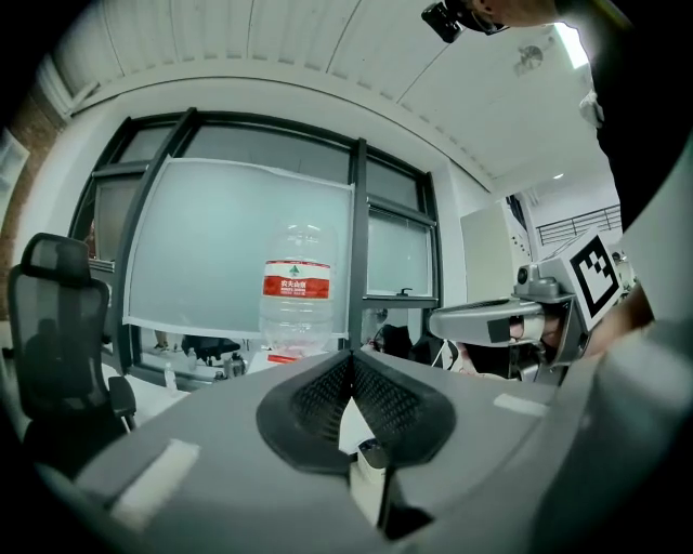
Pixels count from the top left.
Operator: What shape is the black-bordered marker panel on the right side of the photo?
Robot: The marker panel is roughly square.
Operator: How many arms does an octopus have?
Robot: Eight
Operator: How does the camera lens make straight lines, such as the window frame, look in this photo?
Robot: Curved, with fisheye distortion
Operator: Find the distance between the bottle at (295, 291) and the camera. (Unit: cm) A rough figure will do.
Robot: 41
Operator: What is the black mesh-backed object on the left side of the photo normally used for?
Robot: Sitting on
